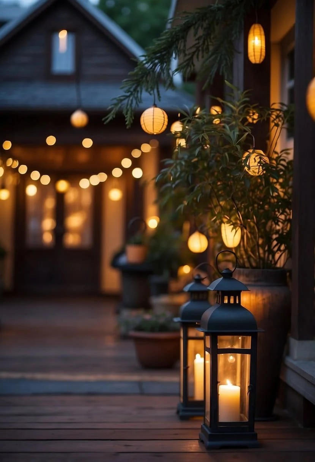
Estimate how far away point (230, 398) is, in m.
3.525
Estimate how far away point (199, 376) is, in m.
4.285
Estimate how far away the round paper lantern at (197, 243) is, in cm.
564.1
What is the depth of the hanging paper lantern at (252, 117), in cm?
455.1
